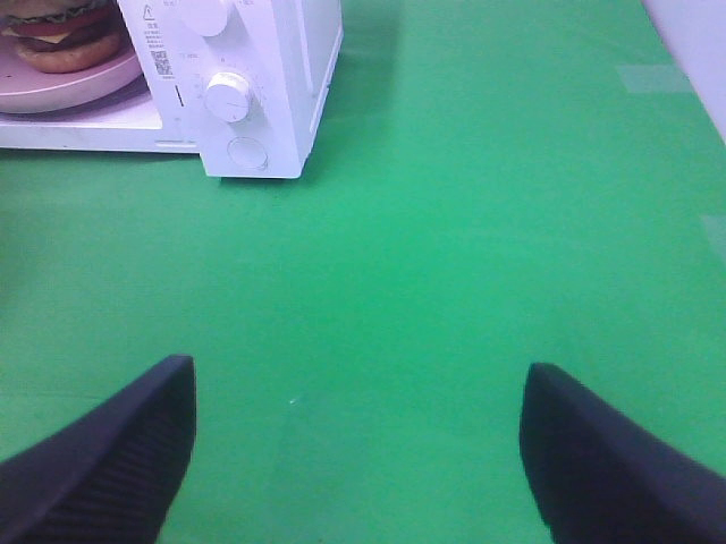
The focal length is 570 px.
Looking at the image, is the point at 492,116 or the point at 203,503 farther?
the point at 492,116

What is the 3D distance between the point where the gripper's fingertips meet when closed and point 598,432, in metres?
0.047

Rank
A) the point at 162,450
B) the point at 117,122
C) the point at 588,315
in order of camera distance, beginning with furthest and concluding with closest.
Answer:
1. the point at 117,122
2. the point at 588,315
3. the point at 162,450

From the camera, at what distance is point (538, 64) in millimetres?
669

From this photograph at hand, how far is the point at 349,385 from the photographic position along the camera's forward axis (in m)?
0.401

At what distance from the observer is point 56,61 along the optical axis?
0.552 m

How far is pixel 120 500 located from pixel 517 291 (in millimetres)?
399

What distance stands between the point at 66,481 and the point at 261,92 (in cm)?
42.5

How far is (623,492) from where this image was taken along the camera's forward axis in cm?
8.5

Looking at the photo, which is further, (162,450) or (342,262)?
(342,262)

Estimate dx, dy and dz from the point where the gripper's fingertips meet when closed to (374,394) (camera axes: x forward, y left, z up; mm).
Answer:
(275, -8, -69)

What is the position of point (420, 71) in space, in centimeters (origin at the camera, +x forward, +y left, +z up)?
(67.0, -6.7, 21.2)

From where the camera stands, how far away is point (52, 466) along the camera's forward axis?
2.85 inches

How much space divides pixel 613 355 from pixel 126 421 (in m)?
0.388

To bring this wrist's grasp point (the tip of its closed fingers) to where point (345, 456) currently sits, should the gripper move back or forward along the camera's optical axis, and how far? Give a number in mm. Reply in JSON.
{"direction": "forward", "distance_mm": 247}

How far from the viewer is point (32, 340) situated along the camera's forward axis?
440 mm

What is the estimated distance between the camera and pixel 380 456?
36.6cm

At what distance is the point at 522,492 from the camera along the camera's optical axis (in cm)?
34.7

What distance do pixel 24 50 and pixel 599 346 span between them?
1.944 ft

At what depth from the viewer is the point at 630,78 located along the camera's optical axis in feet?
2.091

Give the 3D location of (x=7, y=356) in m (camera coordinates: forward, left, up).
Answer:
(0.431, 0.268, -0.079)

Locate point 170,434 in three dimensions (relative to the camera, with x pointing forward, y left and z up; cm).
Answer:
(10.1, 3.4, -3.2)

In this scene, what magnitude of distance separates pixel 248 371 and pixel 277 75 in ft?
0.754

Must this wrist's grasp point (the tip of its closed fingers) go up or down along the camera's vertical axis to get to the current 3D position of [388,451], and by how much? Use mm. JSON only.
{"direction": "down", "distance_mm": 98}

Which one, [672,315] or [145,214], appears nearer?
[672,315]

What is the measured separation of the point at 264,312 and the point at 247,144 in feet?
0.508

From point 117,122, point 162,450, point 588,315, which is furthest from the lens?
point 117,122
